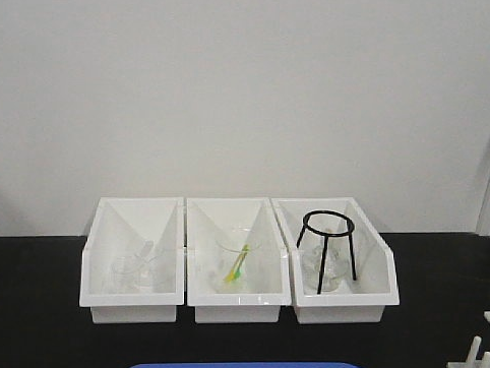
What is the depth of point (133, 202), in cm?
92.3
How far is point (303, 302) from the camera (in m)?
0.744
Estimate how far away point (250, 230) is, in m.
0.939
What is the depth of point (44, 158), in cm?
94.8
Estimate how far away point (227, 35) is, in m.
0.867
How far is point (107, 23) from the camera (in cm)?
85.4
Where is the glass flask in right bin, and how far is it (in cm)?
(337, 280), 86.5 cm
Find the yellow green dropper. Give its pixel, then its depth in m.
(234, 274), 0.860 m
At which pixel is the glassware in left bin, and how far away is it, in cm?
(137, 273), 88.0 cm
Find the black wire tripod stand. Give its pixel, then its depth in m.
(306, 228), 0.927 m
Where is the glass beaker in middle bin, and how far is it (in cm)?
(234, 251), 94.1 cm
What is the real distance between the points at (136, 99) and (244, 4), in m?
0.249
